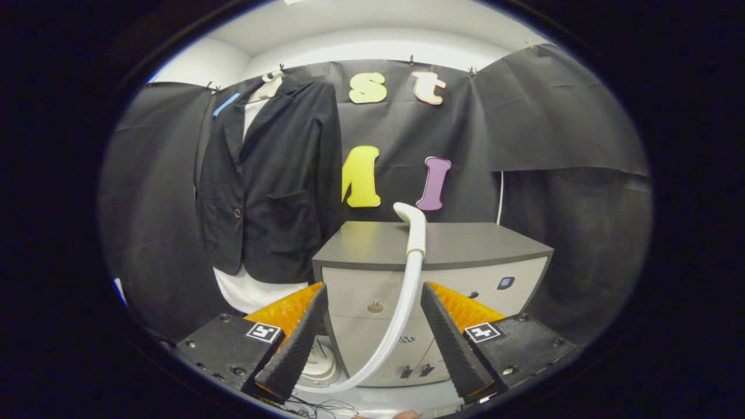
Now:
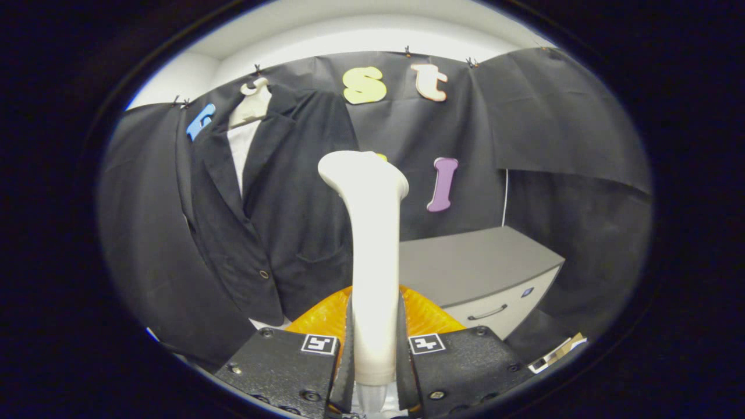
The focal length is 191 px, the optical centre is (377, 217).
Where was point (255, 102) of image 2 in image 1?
[270, 87]
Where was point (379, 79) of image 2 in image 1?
[382, 83]
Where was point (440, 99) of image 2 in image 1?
[436, 102]
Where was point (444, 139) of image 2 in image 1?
[439, 140]
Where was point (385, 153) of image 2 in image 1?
[378, 147]
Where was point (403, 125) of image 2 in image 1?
[398, 124]
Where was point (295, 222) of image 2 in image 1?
[273, 168]
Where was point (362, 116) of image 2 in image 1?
[362, 114]
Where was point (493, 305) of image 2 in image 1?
[458, 283]
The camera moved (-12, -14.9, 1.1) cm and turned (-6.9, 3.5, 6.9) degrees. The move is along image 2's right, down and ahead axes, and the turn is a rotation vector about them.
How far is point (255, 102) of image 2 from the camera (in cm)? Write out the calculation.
Match in image 1: (270, 87)
Lens distortion: too large to triangulate
Depth ≈ 27.9 cm
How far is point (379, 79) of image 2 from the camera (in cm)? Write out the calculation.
Match in image 1: (382, 83)
Lens distortion: too large to triangulate
Depth ≈ 63.3 cm
